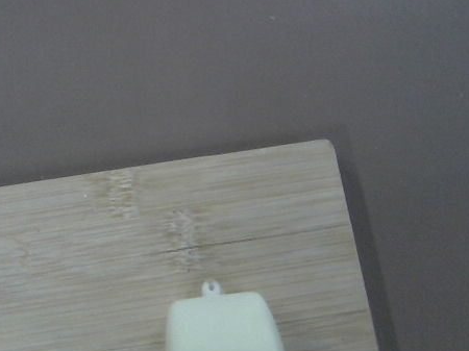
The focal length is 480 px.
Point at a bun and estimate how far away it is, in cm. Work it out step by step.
Location: (226, 334)
Endpoints: (166, 331), (278, 331)
Size in the image = 278 - 166 = 112 px
True size ~ 3.5 cm
Distance = focal length * true size / size in the image = 480 * 3.5 / 112 = 15.0 cm
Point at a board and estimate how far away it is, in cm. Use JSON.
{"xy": [64, 246], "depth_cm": 18.2}
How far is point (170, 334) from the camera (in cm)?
15.3
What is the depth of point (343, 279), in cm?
17.9
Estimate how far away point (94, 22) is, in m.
0.221
